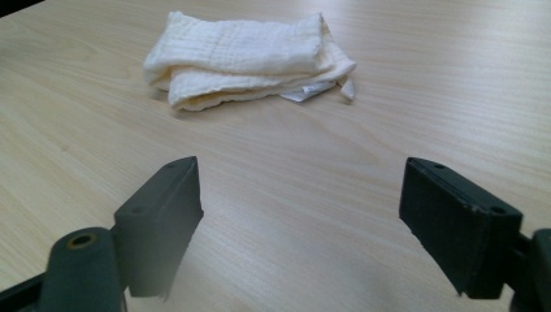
What is the distance between the camera and the spot at pixel (33, 190)? Tell me briefly.
7.2 inches.
In this picture, how far from the camera is the spot at pixel (29, 48)? Tell me briefly.
13.8 inches or so.
which one closer to camera, the spot at pixel (82, 59) or the spot at pixel (278, 76)? Answer in a sentence.
The nearer one is the spot at pixel (278, 76).
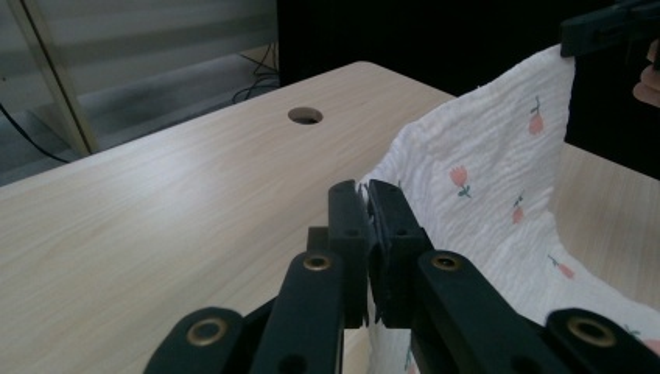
What is the distance between the camera and the spot at pixel (526, 80)? Tell me briefly.
9.1 inches.
In this picture, how far from the camera is the spot at pixel (294, 80)? Tell me briefly.
54.1 inches or so.
which one closer to camera, the spot at pixel (106, 123) or the spot at pixel (86, 28)? Answer in a sentence.
The nearer one is the spot at pixel (86, 28).
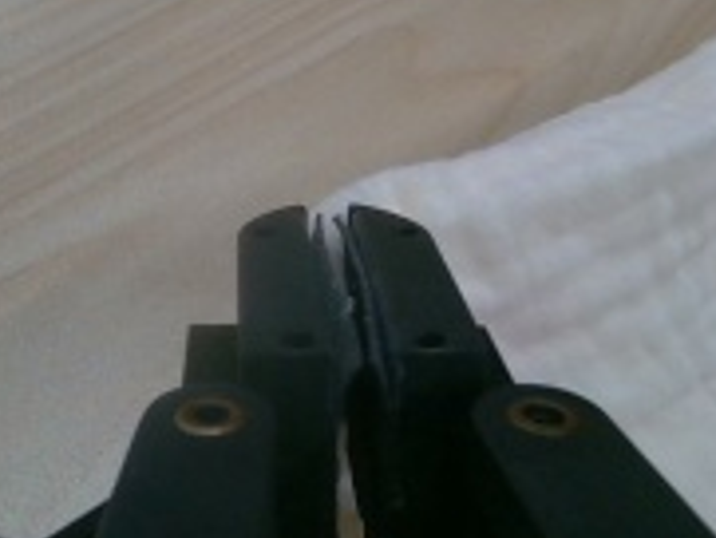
What is the distance between the camera and the spot at pixel (405, 243)? Tell me briefly.
3.7 inches.
In this picture, how far from the camera is the spot at pixel (385, 342)? Tell me briefly.
3.1 inches or so.
which one closer to camera, the spot at pixel (662, 96) or the spot at pixel (183, 437)? Answer in a sentence.
The nearer one is the spot at pixel (183, 437).
